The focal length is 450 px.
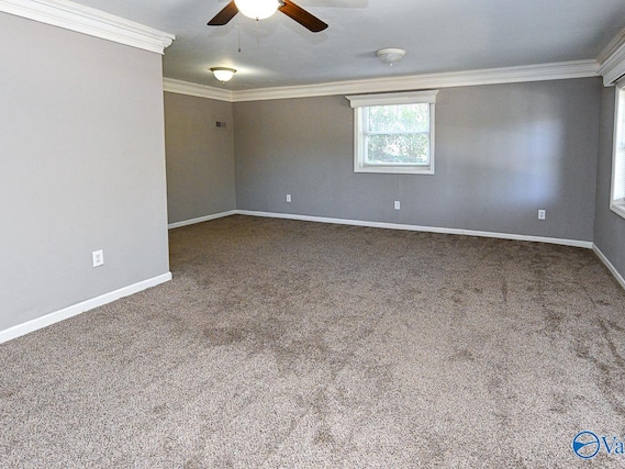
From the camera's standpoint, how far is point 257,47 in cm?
451

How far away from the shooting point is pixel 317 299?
3.66 m

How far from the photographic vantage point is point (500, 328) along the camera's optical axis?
299cm

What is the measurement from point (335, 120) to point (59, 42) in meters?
4.34

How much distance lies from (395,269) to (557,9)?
2.53 meters

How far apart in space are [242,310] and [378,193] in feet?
12.7

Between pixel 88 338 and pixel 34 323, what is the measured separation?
1.53 ft

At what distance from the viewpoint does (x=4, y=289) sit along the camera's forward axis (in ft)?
9.67

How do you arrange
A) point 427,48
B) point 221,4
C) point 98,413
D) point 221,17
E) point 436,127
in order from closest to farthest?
point 98,413 → point 221,17 → point 221,4 → point 427,48 → point 436,127

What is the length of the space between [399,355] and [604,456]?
3.69ft

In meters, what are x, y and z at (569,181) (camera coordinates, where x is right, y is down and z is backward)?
(3.11, -0.64, -5.38)

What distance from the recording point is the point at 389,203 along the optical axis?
672 centimetres

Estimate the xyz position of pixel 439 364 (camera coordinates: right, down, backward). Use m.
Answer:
(0.72, 0.73, -2.53)

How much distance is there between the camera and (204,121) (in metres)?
7.31

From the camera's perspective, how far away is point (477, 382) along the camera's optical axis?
7.57 ft

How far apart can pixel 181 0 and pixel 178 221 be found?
4.34 m

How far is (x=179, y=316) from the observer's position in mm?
3325

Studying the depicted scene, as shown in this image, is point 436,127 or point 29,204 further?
point 436,127

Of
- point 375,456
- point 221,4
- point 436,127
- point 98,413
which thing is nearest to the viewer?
point 375,456

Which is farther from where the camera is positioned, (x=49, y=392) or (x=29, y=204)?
(x=29, y=204)

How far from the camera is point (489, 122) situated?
19.0 feet

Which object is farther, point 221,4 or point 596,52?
point 596,52

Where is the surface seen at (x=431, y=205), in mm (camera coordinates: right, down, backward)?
(1685, -405, -6373)
